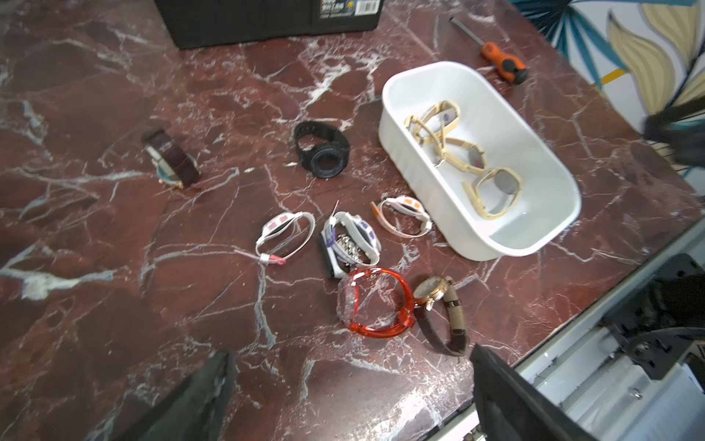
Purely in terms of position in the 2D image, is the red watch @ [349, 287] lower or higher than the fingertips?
Higher

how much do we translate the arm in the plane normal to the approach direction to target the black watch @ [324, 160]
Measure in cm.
Left 3.2 centimeters, up 1.7 centimeters

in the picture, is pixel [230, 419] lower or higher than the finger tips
Lower

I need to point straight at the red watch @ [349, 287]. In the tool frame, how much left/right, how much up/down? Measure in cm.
Left 0.3 centimeters, down 6.5 centimeters

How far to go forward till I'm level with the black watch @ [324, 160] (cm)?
22.0 centimeters

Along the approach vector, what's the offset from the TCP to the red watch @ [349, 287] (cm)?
11.2 centimeters

